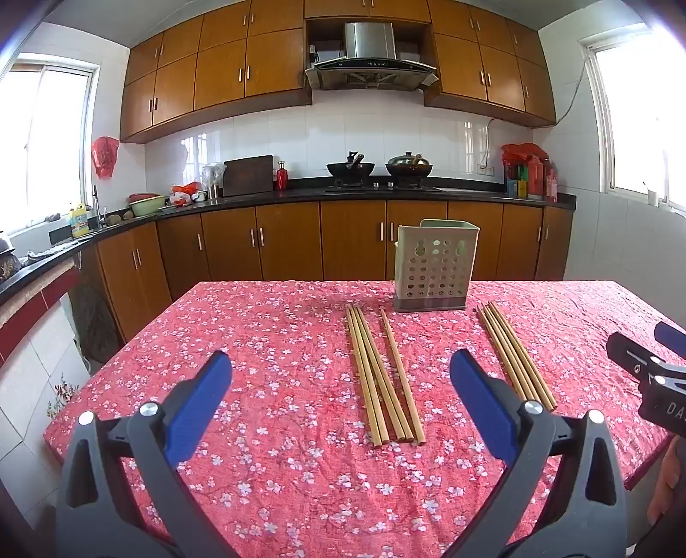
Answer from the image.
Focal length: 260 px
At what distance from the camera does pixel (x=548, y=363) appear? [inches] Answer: 10.3
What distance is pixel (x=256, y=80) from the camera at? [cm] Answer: 130.4
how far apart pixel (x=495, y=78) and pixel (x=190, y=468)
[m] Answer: 2.347
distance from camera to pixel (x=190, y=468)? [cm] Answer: 15.9
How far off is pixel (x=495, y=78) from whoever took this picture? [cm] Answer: 125.5
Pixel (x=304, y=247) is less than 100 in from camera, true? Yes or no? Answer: yes
